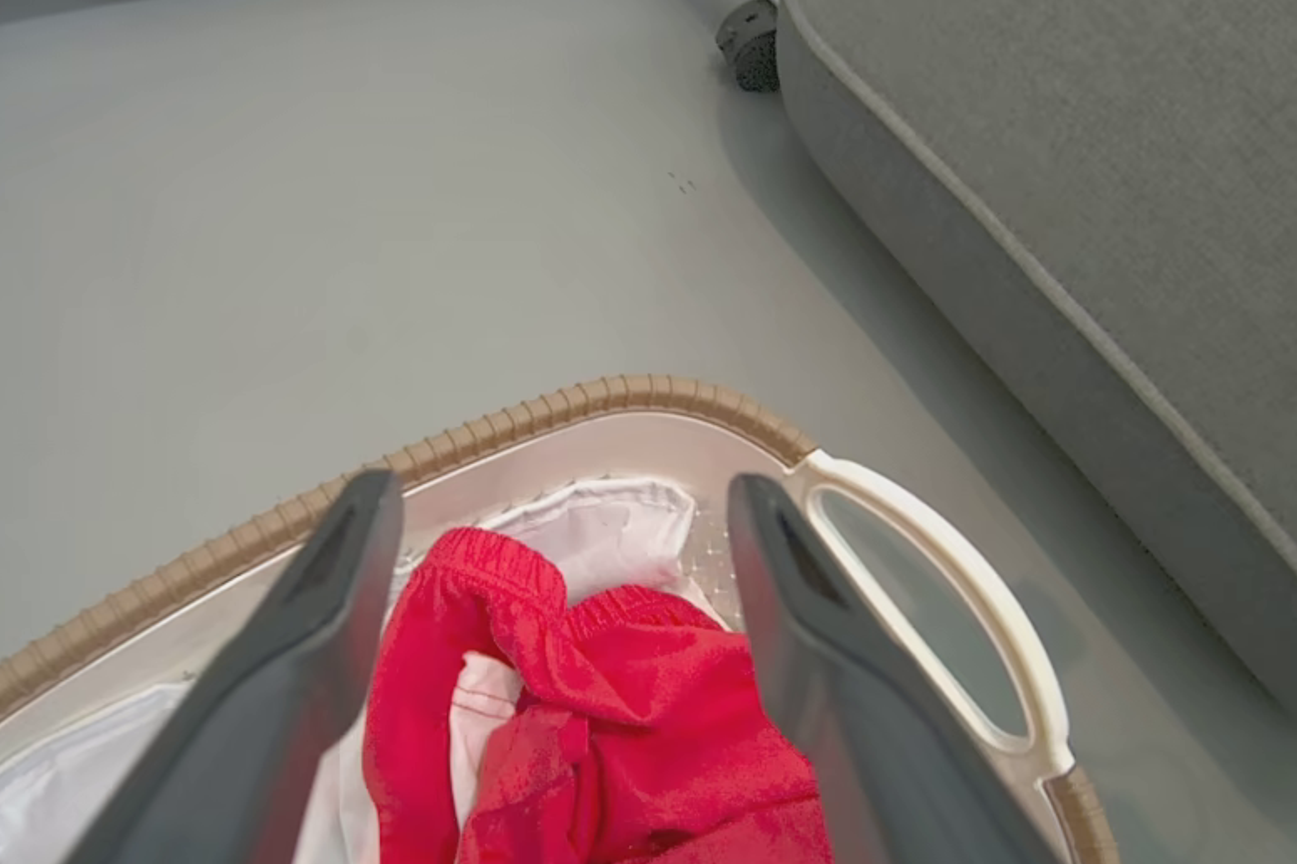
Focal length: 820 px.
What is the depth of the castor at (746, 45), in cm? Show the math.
Physical size ≈ 6.1 cm
Opposite edges: (745, 2), (748, 91)
Size in pixels = √((748 − 745)² + (91 − 2)²) = 89 px
Distance from the camera = focal length × physical size / size in pixels = 820 × 6.1 / 89 = 56.2 cm
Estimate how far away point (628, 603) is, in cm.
29.0
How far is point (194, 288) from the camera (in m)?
0.423
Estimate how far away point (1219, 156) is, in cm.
30.2
